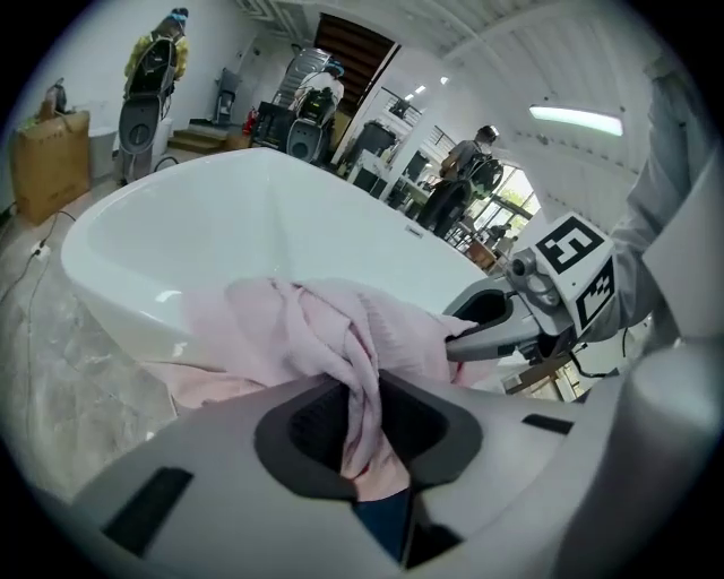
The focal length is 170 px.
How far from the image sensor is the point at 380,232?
2.490ft

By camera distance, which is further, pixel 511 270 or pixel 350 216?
pixel 350 216

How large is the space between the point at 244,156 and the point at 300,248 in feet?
1.37

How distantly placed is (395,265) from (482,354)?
764 mm

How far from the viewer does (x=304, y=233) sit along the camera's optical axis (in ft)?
2.27

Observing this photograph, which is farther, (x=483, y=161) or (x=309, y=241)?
(x=483, y=161)

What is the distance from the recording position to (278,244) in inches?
26.47

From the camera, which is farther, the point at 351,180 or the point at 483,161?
the point at 351,180

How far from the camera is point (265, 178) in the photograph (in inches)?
20.17

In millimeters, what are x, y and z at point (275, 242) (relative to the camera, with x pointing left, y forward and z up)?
(366, 656, 193)

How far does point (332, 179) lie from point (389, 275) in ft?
1.77

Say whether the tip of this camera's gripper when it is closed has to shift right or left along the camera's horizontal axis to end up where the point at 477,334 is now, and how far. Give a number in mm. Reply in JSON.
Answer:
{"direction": "right", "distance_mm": 99}

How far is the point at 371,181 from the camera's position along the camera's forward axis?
2.14 m

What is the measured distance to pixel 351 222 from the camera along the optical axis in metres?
0.71

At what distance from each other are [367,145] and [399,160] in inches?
24.24

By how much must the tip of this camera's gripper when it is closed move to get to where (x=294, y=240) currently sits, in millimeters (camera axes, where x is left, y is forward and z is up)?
(304, 587, 263)

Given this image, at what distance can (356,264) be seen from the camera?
82.9 centimetres

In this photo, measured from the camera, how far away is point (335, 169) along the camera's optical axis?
2.48 meters

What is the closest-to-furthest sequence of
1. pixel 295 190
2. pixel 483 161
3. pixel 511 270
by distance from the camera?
pixel 511 270 → pixel 295 190 → pixel 483 161

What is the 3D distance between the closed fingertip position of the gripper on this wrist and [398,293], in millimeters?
906

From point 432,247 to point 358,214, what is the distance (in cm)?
42.4

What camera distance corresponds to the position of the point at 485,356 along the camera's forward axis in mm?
132

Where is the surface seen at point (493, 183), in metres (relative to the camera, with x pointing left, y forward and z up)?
(-1.214, 1.206, 0.976)

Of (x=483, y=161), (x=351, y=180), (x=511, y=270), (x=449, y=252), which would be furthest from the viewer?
(x=351, y=180)

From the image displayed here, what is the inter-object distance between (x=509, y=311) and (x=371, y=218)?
2.230ft

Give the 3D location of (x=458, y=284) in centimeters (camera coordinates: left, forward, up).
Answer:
(-61.9, 102.1, 2.7)
